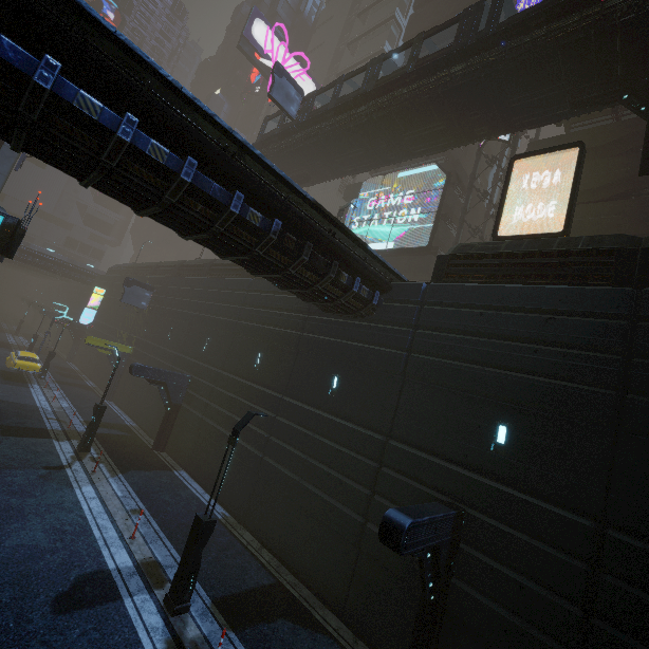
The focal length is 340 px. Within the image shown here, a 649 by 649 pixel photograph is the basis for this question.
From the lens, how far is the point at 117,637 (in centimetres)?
821

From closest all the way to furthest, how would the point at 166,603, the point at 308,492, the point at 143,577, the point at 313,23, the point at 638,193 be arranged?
the point at 166,603
the point at 143,577
the point at 308,492
the point at 638,193
the point at 313,23

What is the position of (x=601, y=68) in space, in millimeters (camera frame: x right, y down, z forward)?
(11800, -10903, 14200)

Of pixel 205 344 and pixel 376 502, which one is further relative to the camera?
pixel 205 344

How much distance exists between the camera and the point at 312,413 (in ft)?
47.7

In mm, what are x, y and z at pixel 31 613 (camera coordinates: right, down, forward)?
(-6976, 6875, 8159)

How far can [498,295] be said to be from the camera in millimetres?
10979

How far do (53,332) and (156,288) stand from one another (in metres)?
40.0

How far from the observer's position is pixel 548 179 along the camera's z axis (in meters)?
21.9

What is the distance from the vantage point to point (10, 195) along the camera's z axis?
70579 millimetres

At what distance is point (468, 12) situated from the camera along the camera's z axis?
55.6 ft

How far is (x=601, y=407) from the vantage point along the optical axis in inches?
332

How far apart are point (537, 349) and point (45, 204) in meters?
97.3

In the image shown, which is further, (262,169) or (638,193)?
(638,193)

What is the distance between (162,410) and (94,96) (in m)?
21.2

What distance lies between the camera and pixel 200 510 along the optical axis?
1556 cm

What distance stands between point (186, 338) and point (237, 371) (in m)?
7.68

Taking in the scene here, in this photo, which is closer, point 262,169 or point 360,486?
point 262,169

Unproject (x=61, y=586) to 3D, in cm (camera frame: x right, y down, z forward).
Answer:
(-705, 702, 919)

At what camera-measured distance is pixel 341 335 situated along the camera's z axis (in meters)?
14.8

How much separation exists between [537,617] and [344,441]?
7074 mm

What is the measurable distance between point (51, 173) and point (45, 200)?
597 centimetres

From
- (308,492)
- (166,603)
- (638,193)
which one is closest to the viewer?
(166,603)
